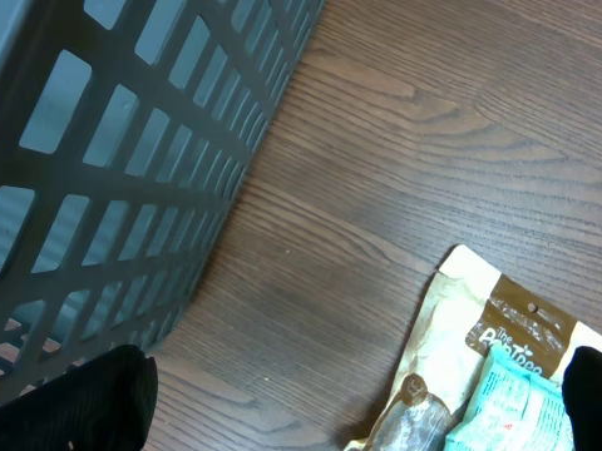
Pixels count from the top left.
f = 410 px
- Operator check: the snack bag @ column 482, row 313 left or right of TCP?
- Right.
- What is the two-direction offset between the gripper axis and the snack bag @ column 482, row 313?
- 10.4cm right, then 12.5cm down.
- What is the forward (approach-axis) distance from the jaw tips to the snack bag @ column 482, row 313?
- 17.9cm.
